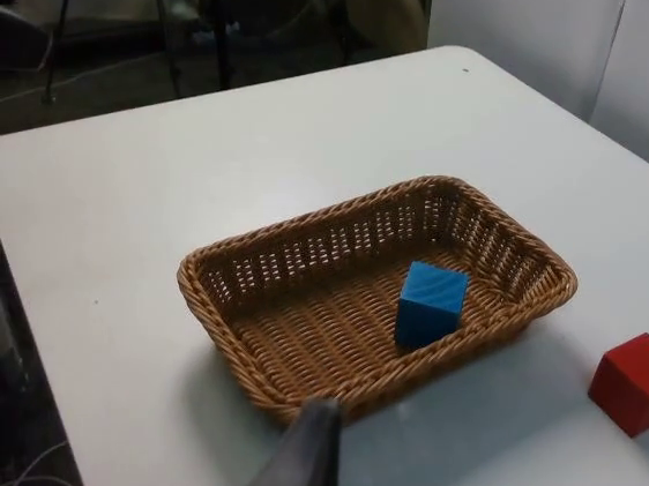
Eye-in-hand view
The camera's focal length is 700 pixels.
the whole rectangular basket width (real): 0.179 meters
